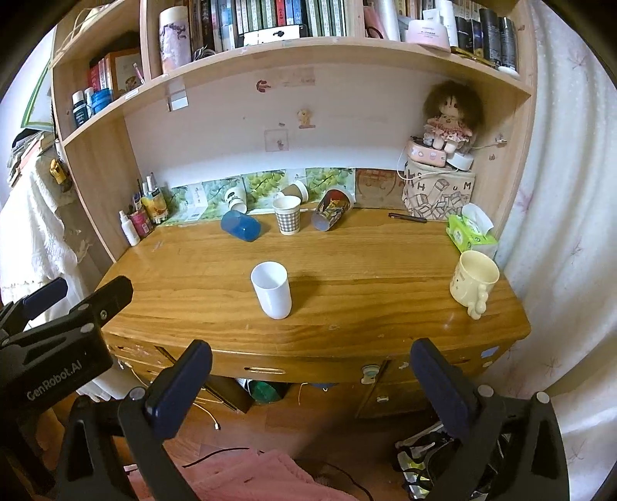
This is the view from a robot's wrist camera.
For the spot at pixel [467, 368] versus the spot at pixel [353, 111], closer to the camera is the spot at pixel [467, 368].
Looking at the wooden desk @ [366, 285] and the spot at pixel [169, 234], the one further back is the spot at pixel [169, 234].
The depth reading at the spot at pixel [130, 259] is 0.59 meters.
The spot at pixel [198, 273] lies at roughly 0.52 meters from the camera.
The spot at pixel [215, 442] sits 0.79 meters from the camera.
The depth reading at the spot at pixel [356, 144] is 0.62 meters.
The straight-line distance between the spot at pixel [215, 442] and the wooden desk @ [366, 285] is 0.96 meters.
